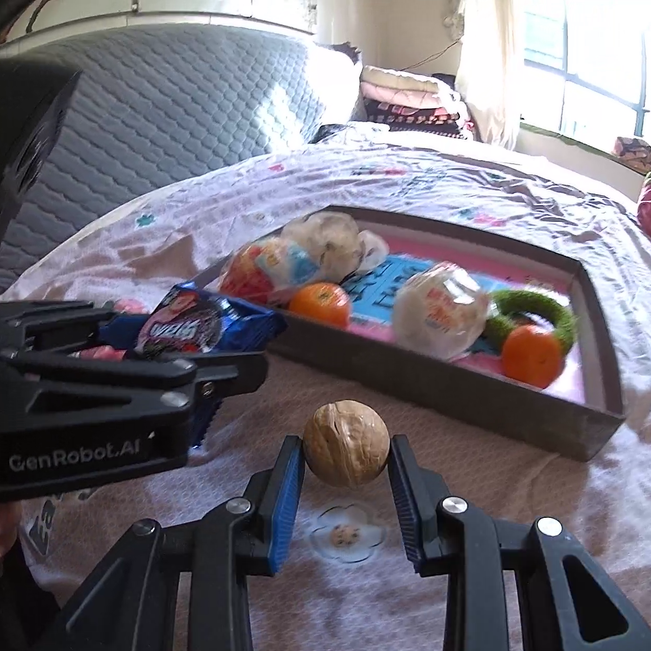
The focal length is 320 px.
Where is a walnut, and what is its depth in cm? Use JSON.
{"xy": [346, 436], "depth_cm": 10.4}
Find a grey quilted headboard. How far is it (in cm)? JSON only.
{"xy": [131, 127], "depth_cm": 47.7}
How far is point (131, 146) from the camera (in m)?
0.50
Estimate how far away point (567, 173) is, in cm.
92.4
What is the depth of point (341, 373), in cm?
18.9
